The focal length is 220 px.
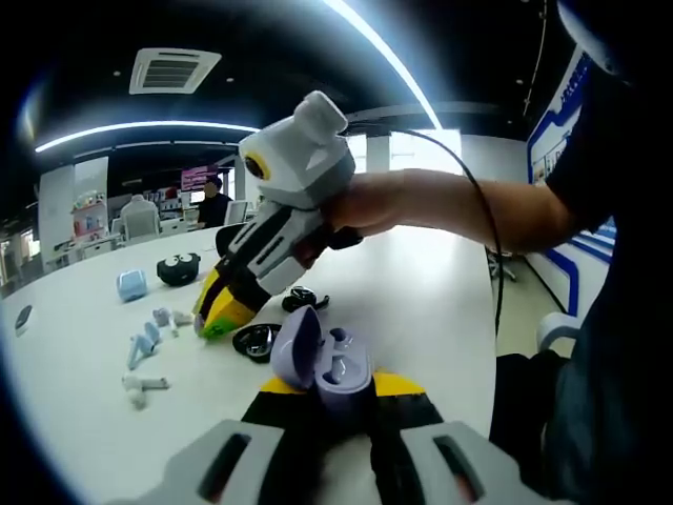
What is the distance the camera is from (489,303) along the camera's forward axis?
208 mm

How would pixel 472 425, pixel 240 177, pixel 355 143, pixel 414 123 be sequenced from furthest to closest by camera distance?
pixel 240 177, pixel 355 143, pixel 414 123, pixel 472 425

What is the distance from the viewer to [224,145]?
14.974ft

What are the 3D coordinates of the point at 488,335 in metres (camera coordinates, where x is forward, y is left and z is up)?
(0.154, -0.126, -0.060)

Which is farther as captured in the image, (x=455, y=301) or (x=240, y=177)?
(x=240, y=177)

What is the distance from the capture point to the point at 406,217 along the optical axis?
202 millimetres

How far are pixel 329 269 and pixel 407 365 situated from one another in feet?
0.703

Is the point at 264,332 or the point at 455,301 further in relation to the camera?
the point at 455,301

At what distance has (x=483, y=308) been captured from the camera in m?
0.198

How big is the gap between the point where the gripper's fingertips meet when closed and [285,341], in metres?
0.054

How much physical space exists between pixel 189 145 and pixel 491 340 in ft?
19.835

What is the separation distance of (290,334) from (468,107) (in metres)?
4.366

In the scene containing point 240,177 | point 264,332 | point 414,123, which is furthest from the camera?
point 240,177

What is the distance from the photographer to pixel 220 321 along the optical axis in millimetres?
144

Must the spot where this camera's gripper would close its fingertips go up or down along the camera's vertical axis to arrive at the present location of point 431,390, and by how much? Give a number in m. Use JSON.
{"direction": "down", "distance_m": 0.024}

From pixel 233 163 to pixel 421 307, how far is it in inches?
281.56

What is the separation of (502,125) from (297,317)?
5075 mm

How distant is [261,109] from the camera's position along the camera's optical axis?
3.137 m

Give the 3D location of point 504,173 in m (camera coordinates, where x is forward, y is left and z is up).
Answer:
(3.211, -3.182, 1.792)

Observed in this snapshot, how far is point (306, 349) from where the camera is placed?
0.282ft

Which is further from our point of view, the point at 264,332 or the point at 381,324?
the point at 381,324

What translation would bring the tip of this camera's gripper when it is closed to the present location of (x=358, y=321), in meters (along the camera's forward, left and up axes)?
(0.065, -0.017, 0.001)

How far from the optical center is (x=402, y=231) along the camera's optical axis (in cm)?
70.4

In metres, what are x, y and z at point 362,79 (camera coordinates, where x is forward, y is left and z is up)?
(2.469, -0.310, 2.783)

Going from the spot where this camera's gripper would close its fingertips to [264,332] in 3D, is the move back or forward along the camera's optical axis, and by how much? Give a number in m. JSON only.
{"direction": "forward", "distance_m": 0.026}

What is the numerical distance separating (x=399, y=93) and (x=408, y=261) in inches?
153.28

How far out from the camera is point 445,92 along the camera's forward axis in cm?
246.7
